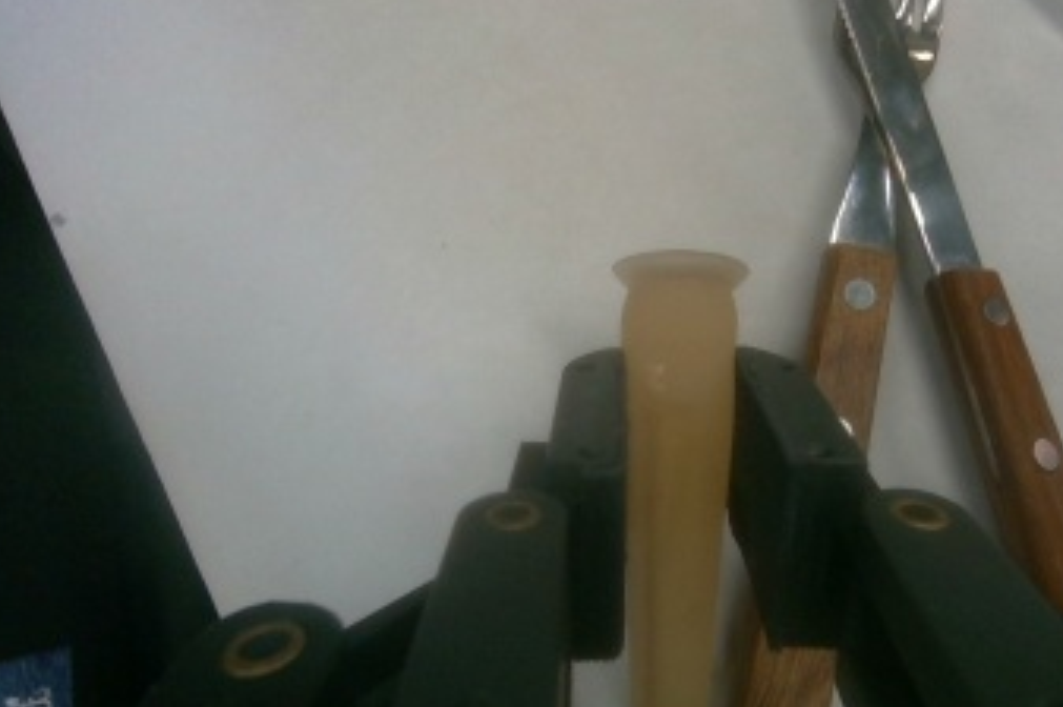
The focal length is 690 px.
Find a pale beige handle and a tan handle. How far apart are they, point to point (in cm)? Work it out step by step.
Pale beige handle: pixel (679, 323), depth ≈ 8.1 cm
Tan handle: pixel (1048, 531), depth ≈ 11.5 cm
Gap across the image ≈ 7.4 cm
Depth gap = 11.5 − 8.1 = 3.4 cm
Total distance = √(gap across the image² + depth gap²) = √(7.4² + 3.4²) = 8.1 cm
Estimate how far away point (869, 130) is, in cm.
14.4
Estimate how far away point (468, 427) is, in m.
0.134
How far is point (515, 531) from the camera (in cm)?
6.5
